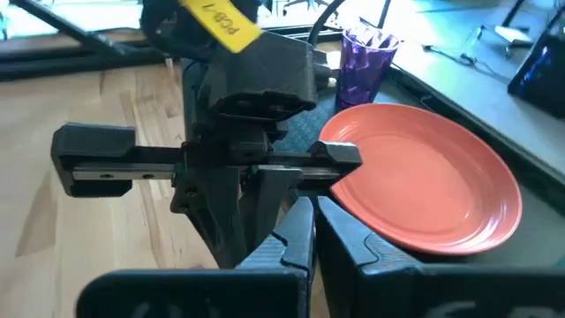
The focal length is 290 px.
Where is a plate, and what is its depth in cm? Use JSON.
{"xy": [430, 191], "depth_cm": 37.2}
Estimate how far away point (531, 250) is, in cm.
32.9
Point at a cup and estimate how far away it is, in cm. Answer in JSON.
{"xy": [359, 85], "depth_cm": 47.4}
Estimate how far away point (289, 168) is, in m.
0.183
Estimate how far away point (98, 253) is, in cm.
28.0
